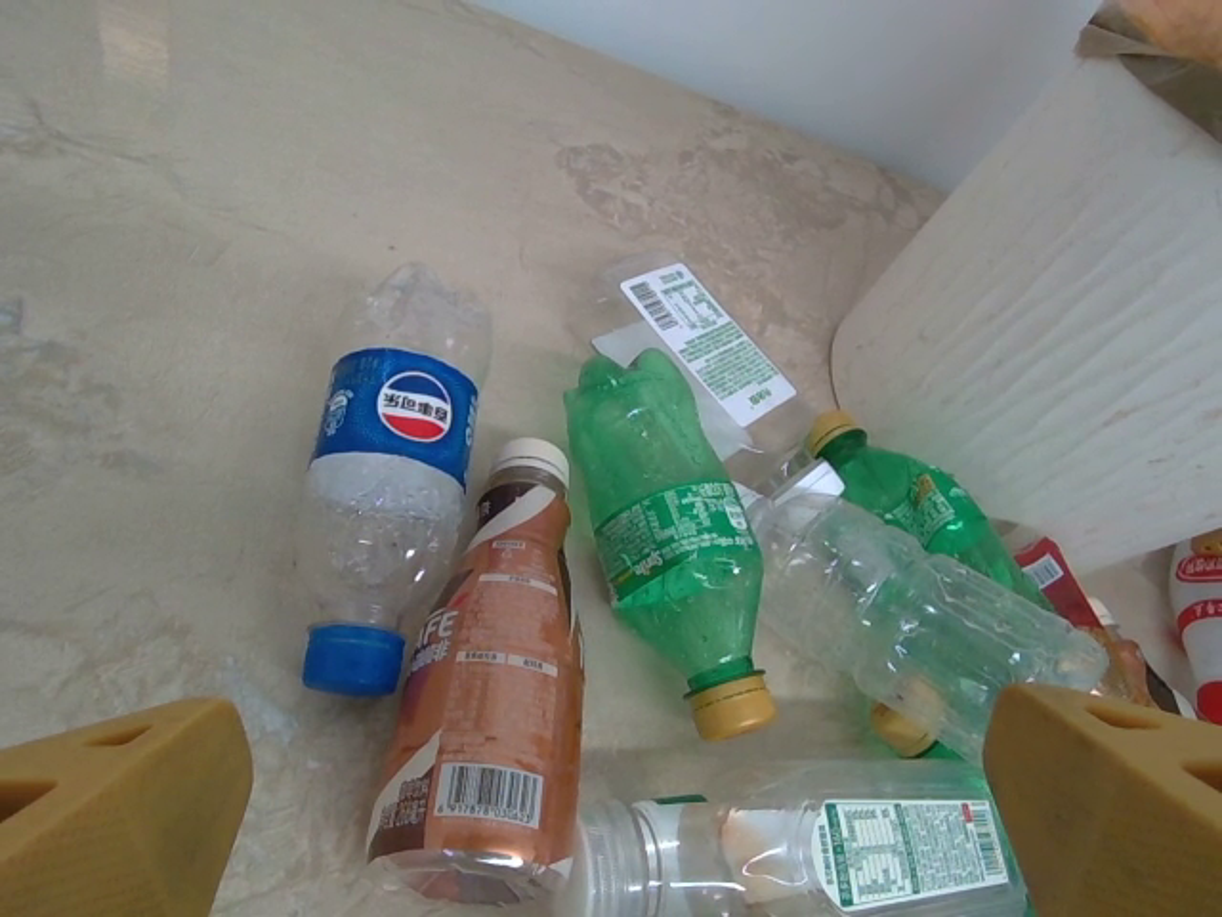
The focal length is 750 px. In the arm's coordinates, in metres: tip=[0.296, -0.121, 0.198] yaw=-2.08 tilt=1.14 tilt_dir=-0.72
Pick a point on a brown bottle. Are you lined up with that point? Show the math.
Brown bottle: pixel (487, 698)
Spot straight below the gripper: (389, 861)
Offset right in the picture ~ 0.019 m
Offset up in the picture ~ 0.042 m
Picture right, in the arm's axes = (cos(yaw), sin(yaw)) = (cos(-2.08), sin(-2.08)) = (-0.487, -0.873)
Picture up, in the arm's axes = (-sin(yaw), cos(yaw)) = (0.873, -0.487)
Move = offset right * picture right + offset up * picture up = 0.019 * (-0.487, -0.873) + 0.042 * (0.873, -0.487) = (0.027, -0.037) m
Target = tip + move = (0.296, -0.121) + (0.027, -0.037) = (0.323, -0.158) m
Length of the move = sqrt(0.027**2 + (-0.037)**2) = 0.046 m
Lined up (within 0.02 m)? 0.046 >= 0.02, so no
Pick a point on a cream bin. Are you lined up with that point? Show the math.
Cream bin: pixel (1051, 344)
Spot straight below the gripper: (389, 861)
Offset right in the picture ~ 0.239 m
Offset up in the picture ~ 0.210 m
Picture right, in the arm's axes = (cos(yaw), sin(yaw)) = (cos(-2.08), sin(-2.08)) = (-0.487, -0.873)
Picture up, in the arm's axes = (-sin(yaw), cos(yaw)) = (0.873, -0.487)
Move = offset right * picture right + offset up * picture up = 0.239 * (-0.487, -0.873) + 0.210 * (0.873, -0.487) = (0.067, -0.311) m
Target = tip + move = (0.296, -0.121) + (0.067, -0.311) = (0.363, -0.432) m
Length of the move = sqrt(0.067**2 + (-0.311)**2) = 0.318 m
Lined up (within 0.02 m)? 0.318 >= 0.02, so no
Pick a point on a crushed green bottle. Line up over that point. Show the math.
Crushed green bottle: pixel (669, 526)
Spot straight below the gripper: (389, 861)
Offset right in the picture ~ 0.082 m
Offset up in the picture ~ 0.116 m
Picture right, in the arm's axes = (cos(yaw), sin(yaw)) = (cos(-2.08), sin(-2.08)) = (-0.487, -0.873)
Picture up, in the arm's axes = (-sin(yaw), cos(yaw)) = (0.873, -0.487)
Move = offset right * picture right + offset up * picture up = 0.082 * (-0.487, -0.873) + 0.116 * (0.873, -0.487) = (0.061, -0.128) m
Target = tip + move = (0.296, -0.121) + (0.061, -0.128) = (0.357, -0.249) m
Length of the move = sqrt(0.061**2 + (-0.128)**2) = 0.142 m
Lined up already (within 0.02 m)? 0.142 >= 0.02, so no
